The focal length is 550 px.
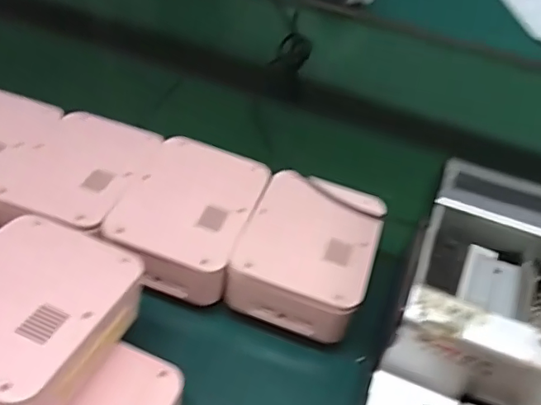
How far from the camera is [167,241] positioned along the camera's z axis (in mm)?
402

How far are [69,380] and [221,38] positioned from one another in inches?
21.26

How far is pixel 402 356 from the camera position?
0.325m

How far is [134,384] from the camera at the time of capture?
34.6 centimetres

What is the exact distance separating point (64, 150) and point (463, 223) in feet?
1.069

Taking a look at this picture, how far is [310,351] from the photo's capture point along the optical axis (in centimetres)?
41.7

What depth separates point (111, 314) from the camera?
0.334 m

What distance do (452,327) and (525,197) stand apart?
10.6cm

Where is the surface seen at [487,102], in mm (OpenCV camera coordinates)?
(257, -118, 653)

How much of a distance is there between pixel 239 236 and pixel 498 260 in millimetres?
183

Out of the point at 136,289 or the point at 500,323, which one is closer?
the point at 500,323

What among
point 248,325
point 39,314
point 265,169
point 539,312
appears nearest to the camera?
point 39,314

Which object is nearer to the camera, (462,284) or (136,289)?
(462,284)

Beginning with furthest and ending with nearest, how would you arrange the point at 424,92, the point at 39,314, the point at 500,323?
the point at 424,92
the point at 39,314
the point at 500,323

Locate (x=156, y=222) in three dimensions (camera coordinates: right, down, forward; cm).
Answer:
(-8.6, 1.5, 41.3)

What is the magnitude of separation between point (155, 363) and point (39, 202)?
157 mm

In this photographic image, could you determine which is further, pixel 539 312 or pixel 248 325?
pixel 248 325

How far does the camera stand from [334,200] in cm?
45.0

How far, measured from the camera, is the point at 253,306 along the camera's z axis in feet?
1.333

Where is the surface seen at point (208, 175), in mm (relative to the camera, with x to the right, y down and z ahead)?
(-52, -23, 460)

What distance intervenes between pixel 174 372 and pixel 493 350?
0.199 m

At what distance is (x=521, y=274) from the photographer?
0.321 meters

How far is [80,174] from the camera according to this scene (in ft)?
1.450
